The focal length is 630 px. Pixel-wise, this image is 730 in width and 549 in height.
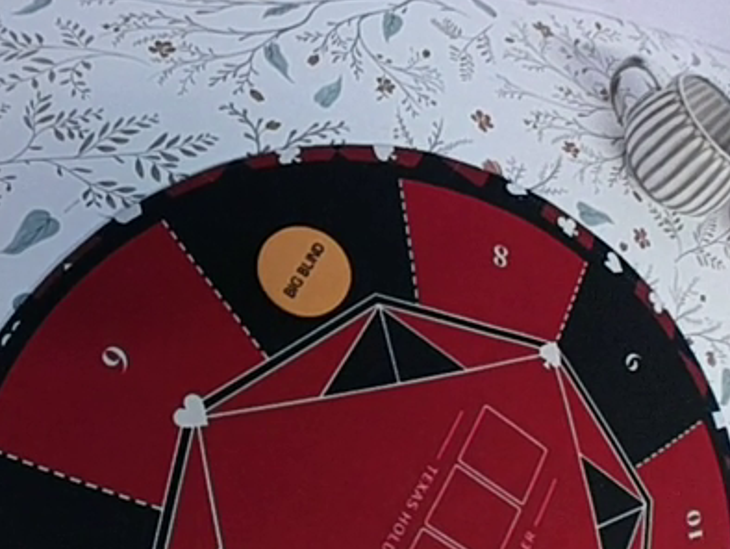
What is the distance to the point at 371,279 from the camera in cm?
33.2

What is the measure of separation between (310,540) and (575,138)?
336 millimetres

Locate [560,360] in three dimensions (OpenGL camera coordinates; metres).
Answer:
(0.114, -0.048, -0.355)

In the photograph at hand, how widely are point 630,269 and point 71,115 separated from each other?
1.188ft

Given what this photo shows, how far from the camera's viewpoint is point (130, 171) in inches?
12.31

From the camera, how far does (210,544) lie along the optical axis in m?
0.251

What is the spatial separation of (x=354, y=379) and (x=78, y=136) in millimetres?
195

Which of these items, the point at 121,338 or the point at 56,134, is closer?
the point at 121,338

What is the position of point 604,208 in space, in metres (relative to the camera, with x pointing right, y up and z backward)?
(0.170, 0.047, -0.426)

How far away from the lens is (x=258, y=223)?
0.322 m

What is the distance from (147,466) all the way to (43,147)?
17.7cm

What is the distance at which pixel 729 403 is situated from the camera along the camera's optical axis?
40.0 centimetres

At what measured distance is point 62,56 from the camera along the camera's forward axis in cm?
32.7

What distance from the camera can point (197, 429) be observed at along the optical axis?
269 mm

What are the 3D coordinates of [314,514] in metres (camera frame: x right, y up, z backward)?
(-0.021, -0.109, -0.272)

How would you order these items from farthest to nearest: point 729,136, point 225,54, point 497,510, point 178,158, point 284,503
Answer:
point 729,136
point 225,54
point 178,158
point 497,510
point 284,503

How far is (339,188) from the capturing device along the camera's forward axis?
0.348 meters

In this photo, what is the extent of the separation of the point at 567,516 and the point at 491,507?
0.050m

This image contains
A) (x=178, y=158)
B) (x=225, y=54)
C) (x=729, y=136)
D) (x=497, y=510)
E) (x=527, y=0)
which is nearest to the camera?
(x=497, y=510)

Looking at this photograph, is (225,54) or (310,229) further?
(225,54)

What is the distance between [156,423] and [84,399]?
3.5 cm

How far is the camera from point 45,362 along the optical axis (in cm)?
25.6

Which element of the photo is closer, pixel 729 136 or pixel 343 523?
pixel 343 523
